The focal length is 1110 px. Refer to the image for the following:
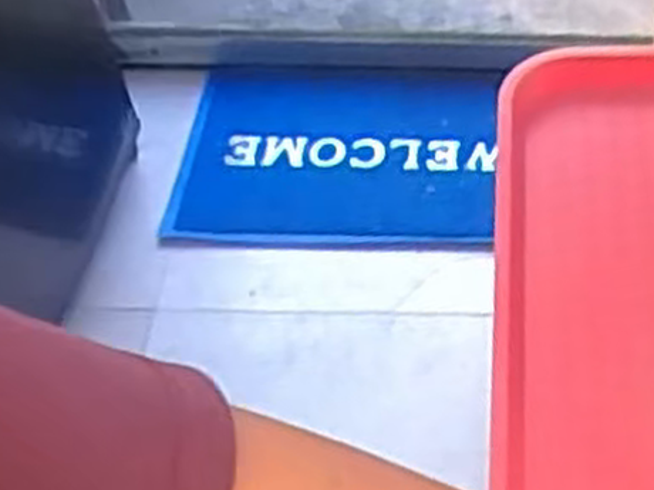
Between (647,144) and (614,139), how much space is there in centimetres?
2.0

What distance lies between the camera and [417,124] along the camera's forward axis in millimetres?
1681

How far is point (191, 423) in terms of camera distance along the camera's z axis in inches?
10.87

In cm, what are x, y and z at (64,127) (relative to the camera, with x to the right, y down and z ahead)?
(-37.2, -17.4, 176.1)

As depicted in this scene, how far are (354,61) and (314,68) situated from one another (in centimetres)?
6.3

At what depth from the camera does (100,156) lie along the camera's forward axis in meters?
1.766

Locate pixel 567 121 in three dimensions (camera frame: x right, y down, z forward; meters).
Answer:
(0.147, -0.076, 0.667)

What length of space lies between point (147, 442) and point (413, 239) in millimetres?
1326

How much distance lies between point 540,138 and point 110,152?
116.0 centimetres

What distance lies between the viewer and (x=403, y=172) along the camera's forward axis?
162.0 cm

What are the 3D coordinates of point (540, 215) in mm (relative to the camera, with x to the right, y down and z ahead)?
(125, -18, 643)

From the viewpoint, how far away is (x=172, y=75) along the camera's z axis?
1.821 metres

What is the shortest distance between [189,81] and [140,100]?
0.278 feet

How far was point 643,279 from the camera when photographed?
1.990 ft

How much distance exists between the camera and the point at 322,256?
1585 millimetres

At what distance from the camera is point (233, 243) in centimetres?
161.3

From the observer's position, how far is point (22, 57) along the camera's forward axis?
1.774 metres
